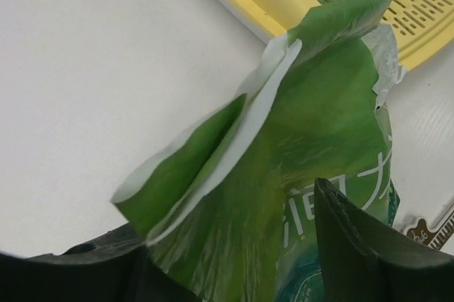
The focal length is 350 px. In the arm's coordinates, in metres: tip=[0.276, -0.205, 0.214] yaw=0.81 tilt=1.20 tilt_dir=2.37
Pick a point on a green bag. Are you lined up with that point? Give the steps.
Green bag: at (279, 136)
Going straight down, the gripper lands at: (266, 182)
Offset right in the image ≈ 0.005 m
Offset up in the image ≈ 0.014 m
Image right, in the arm's axes = (cos(yaw), sin(yaw)) = (cos(0.81), sin(0.81)) = (0.689, 0.724)
Image up, in the arm's axes = (-sin(yaw), cos(yaw)) = (-0.724, 0.689)
Move = offset right × image right + offset up × image up = 0.005 × (0.689, 0.724) + 0.014 × (-0.724, 0.689) = (-0.007, 0.013) m
Goal = tip + move = (0.276, -0.205) + (-0.007, 0.013) = (0.269, -0.192) m
Distance to move = √((-0.007)² + 0.013²) = 0.015 m
Lined up (within 0.02 m)? 0.015 < 0.02, so yes
